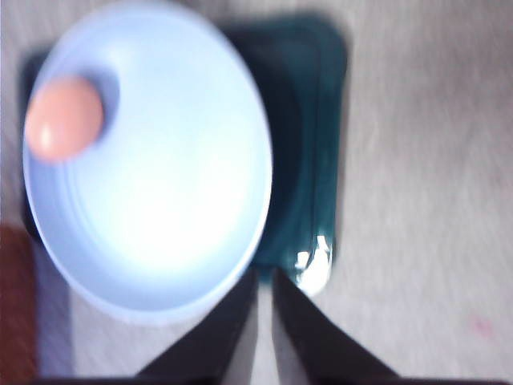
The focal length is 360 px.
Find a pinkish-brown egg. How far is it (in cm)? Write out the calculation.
Pixel: (65, 112)
Opposite edges: (27, 141), (99, 96)
Apparent span = √((99 - 27)² + (141 - 96)²) = 85 px
Physical span ≈ 5.3 cm
Depth = focal length × physical span / apparent span = 360 × 5.3 / 85 = 22.4 cm
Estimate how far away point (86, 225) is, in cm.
27.0
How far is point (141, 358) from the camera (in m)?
0.279
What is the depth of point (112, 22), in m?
0.231
